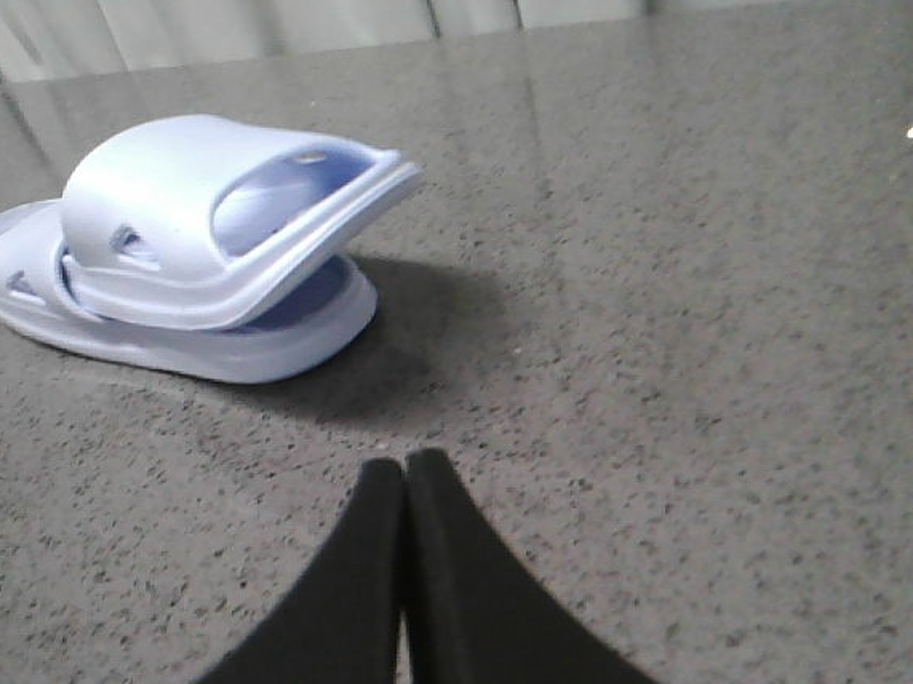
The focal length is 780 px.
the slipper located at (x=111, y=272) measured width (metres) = 0.107
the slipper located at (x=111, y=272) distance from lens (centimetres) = 29.3
